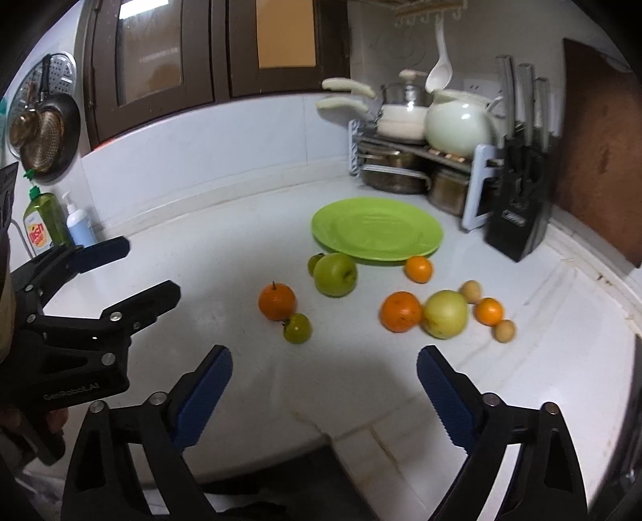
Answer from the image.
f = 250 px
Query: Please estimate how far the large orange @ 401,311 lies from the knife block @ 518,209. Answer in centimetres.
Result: 29.5 cm
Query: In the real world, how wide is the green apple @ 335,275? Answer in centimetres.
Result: 5.0 cm
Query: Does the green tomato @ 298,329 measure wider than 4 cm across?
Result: no
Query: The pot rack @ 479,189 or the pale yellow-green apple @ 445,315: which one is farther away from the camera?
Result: the pot rack
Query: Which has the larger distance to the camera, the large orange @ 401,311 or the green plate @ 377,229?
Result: the green plate
